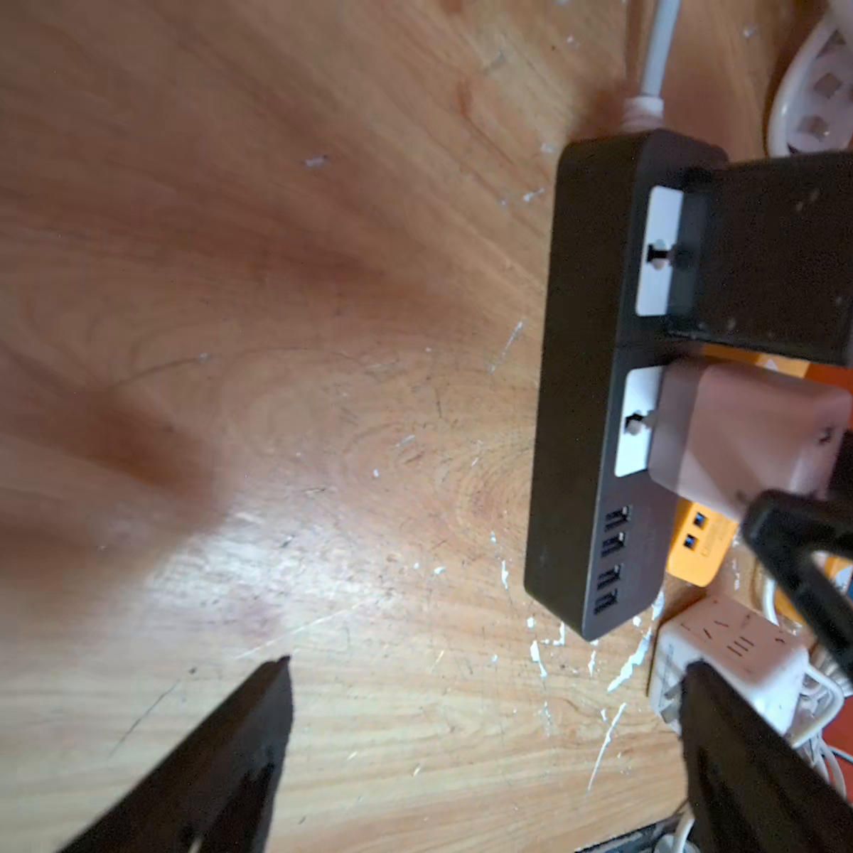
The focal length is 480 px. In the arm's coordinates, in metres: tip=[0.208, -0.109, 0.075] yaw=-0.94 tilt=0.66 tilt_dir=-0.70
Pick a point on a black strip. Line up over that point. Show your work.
Black strip: pixel (588, 370)
Spot straight below the gripper: (355, 541)
Offset right in the image ~ 0.066 m
Offset up in the image ~ 0.043 m
Image right, in the arm's axes = (cos(yaw), sin(yaw)) = (cos(-0.94), sin(-0.94)) = (0.590, -0.808)
Image up, in the arm's axes = (-sin(yaw), cos(yaw)) = (0.808, 0.590)
Move = offset right * image right + offset up * image up = 0.066 * (0.590, -0.808) + 0.043 * (0.808, 0.590) = (0.074, -0.028) m
New position = tip + move = (0.208, -0.109) + (0.074, -0.028) = (0.282, -0.137) m
Distance to move = sqrt(0.074**2 + (-0.028)**2) = 0.079 m
Lined up already (within 0.02 m)? 0.079 >= 0.02, so no
